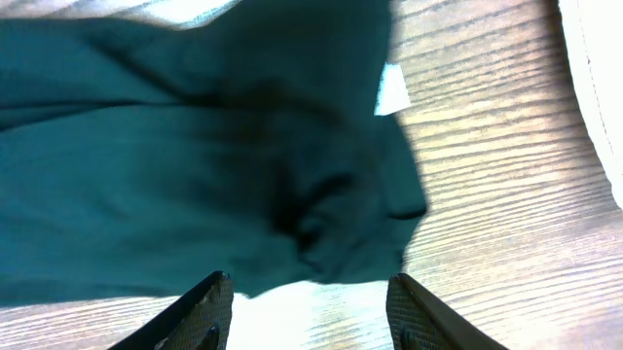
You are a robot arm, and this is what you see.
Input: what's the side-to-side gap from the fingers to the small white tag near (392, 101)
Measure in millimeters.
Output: Best guess: 47mm to the right.
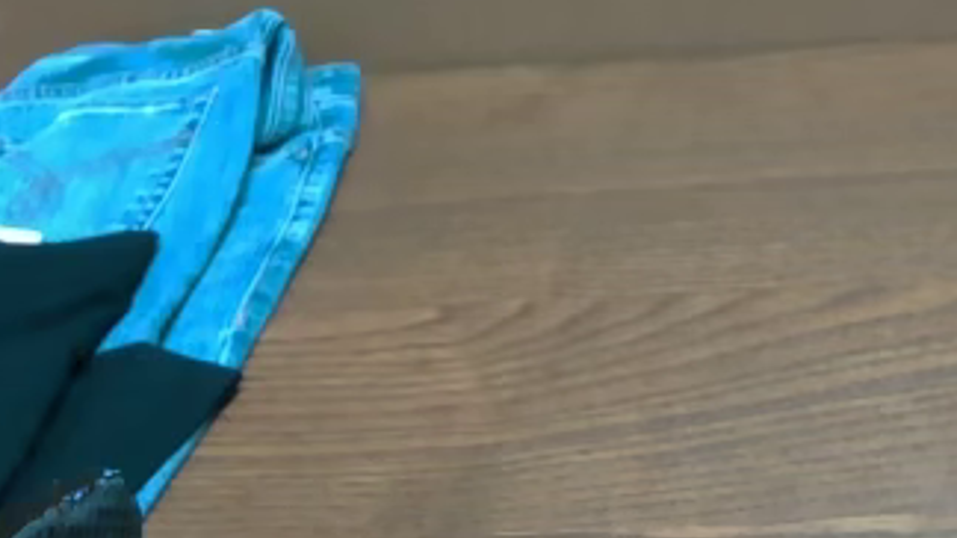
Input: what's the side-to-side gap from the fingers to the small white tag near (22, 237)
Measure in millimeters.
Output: Best guess: 260mm to the left.
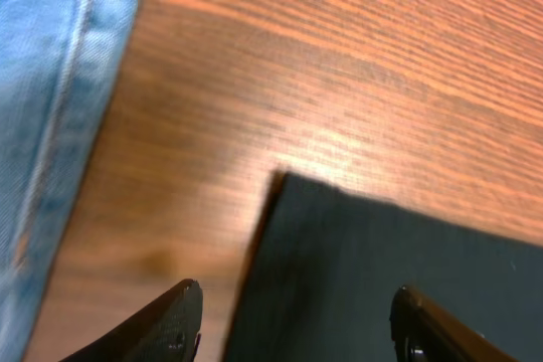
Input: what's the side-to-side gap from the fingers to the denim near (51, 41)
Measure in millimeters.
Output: Best guess: 78mm to the left.
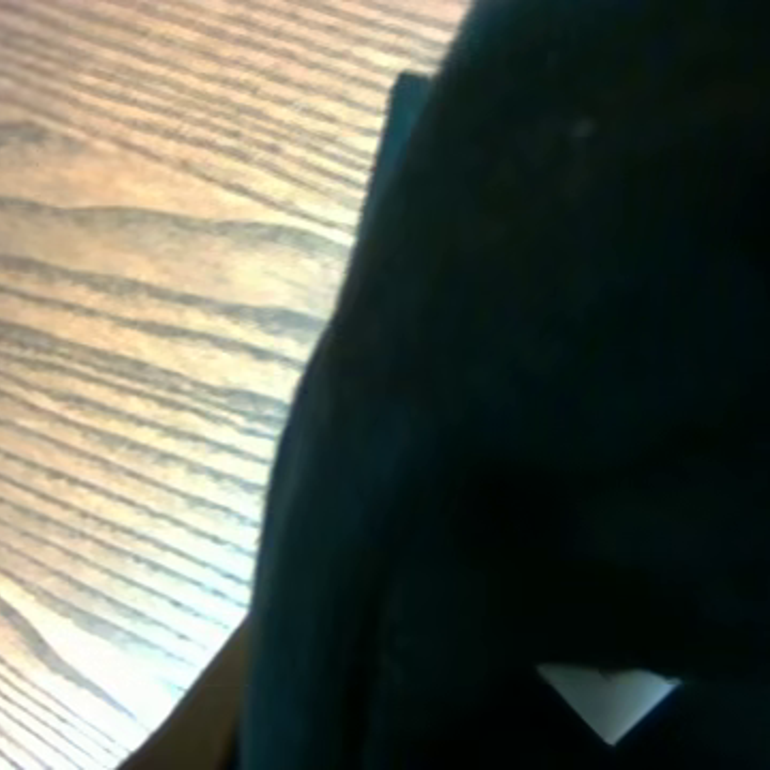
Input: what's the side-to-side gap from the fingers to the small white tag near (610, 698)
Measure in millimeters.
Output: Best guess: 54mm to the right.
